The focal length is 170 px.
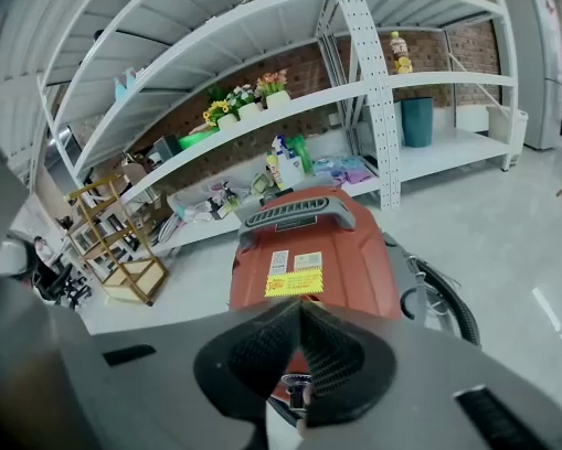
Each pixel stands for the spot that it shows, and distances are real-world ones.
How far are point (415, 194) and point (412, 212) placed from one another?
0.162 m

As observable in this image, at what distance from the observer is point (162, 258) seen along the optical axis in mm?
1355

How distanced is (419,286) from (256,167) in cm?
133.8

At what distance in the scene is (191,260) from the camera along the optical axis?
3.725 feet

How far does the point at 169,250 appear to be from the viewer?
1.416 metres

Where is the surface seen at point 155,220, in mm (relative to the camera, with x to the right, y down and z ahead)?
(-1041, -33, 1232)

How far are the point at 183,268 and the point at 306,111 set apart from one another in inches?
56.32

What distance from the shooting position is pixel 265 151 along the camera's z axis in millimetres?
1278

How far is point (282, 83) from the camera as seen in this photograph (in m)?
0.663

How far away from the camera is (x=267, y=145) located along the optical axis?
48.96 inches

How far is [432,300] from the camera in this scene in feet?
1.203

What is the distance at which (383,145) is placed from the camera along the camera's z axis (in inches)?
22.70

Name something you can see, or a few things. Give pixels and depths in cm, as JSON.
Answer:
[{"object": "yellow label", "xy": [293, 285], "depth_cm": 16.6}, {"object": "red vacuum cleaner", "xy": [314, 247], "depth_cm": 18.8}]

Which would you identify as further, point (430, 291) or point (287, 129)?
point (287, 129)

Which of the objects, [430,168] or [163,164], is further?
[163,164]

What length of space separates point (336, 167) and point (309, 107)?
0.318 metres

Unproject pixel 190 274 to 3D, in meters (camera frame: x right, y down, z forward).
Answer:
(-0.596, 0.322, 1.028)

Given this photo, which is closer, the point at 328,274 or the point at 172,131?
the point at 328,274
